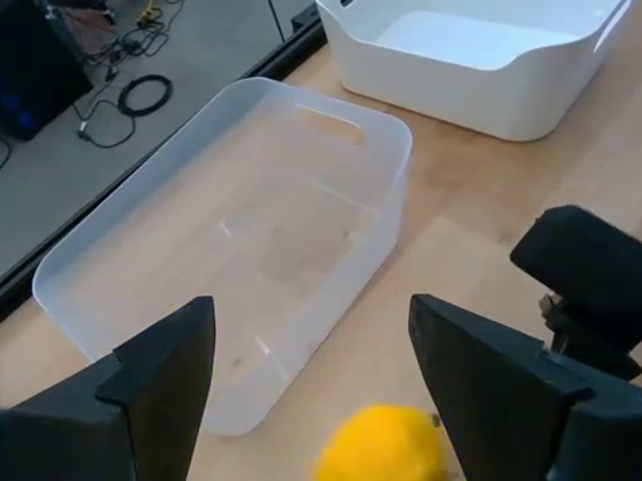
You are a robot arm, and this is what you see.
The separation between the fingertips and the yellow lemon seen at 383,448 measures 10.6 centimeters.
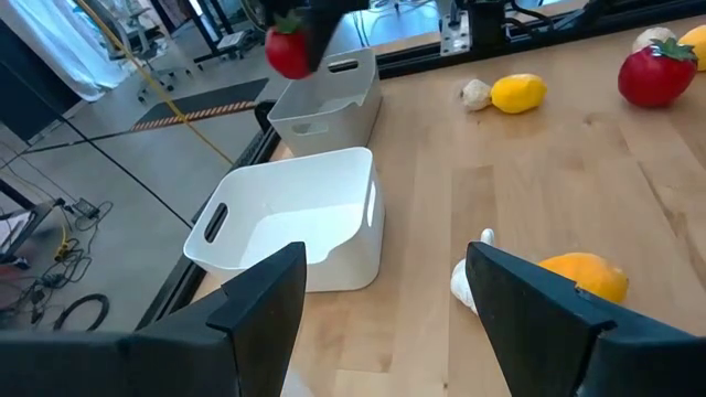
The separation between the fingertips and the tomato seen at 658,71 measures 43.9 centimeters.
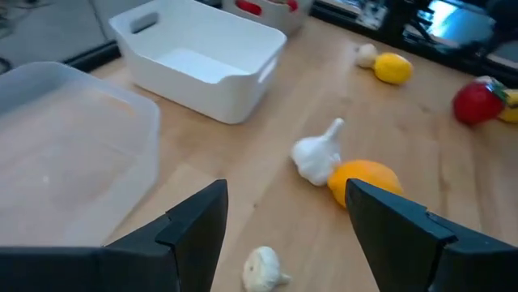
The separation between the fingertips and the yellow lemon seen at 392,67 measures 44.3 centimeters.
